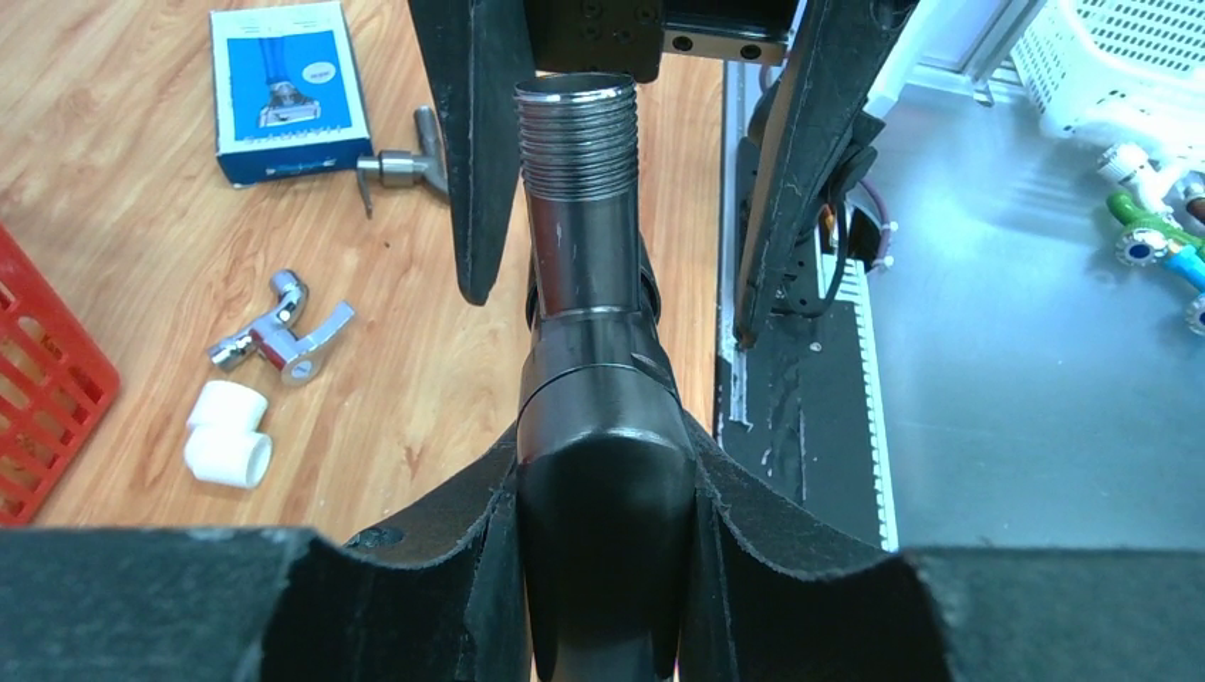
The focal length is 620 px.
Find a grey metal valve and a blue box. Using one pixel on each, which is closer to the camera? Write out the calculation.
Grey metal valve: at (294, 354), depth ≈ 40.2 cm
Blue box: at (286, 77), depth ≈ 52.7 cm
Comparison: 40.2 < 52.7
Answer: grey metal valve
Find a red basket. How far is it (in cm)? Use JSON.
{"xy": [60, 382], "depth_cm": 34.1}
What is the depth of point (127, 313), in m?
0.430
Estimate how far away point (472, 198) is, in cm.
14.4
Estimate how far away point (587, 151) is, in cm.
9.3
